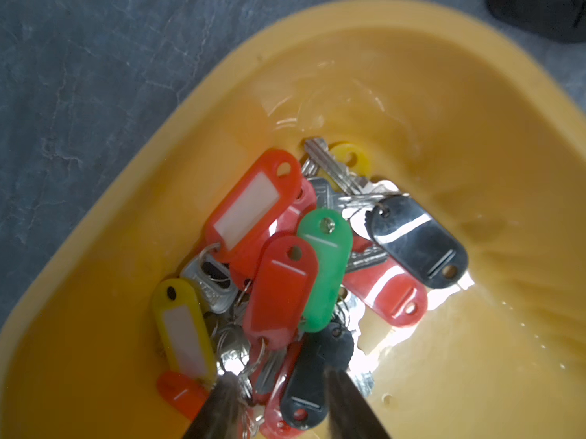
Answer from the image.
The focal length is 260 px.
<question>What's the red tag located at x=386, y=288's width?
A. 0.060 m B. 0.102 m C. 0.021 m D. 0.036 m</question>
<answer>C. 0.021 m</answer>
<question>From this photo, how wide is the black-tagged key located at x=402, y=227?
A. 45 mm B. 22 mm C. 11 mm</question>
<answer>B. 22 mm</answer>
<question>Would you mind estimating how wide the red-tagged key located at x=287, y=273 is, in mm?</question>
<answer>22 mm</answer>
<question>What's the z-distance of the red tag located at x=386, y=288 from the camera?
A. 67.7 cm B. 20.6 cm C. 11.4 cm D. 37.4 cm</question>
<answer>C. 11.4 cm</answer>
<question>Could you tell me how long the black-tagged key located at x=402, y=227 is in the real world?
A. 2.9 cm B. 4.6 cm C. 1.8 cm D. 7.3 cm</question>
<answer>B. 4.6 cm</answer>
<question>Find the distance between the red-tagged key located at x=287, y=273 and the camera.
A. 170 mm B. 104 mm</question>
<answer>B. 104 mm</answer>
